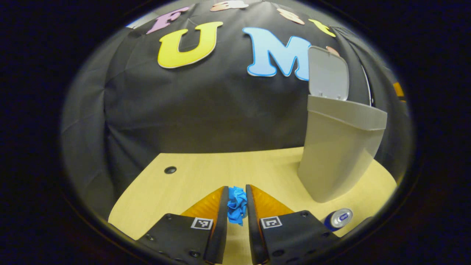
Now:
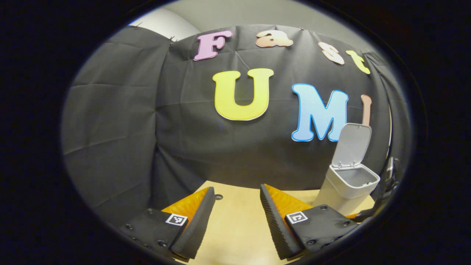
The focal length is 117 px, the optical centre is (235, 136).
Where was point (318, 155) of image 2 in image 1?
[289, 98]
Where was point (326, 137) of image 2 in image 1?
[293, 74]
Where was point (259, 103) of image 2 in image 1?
[205, 45]
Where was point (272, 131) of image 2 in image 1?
[222, 71]
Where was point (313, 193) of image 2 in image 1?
[296, 152]
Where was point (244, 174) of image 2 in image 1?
[197, 132]
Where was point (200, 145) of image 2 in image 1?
[143, 108]
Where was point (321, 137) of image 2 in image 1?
[286, 73]
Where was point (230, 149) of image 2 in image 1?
[175, 101]
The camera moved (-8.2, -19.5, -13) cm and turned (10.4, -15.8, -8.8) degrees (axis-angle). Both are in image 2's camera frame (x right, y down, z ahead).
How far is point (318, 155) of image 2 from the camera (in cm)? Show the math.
In image 1: (289, 98)
Lens distortion: too large to triangulate
Estimated depth ≈ 53.2 cm
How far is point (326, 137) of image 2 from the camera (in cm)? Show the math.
In image 1: (293, 74)
Lens distortion: too large to triangulate
Estimated depth ≈ 50.6 cm
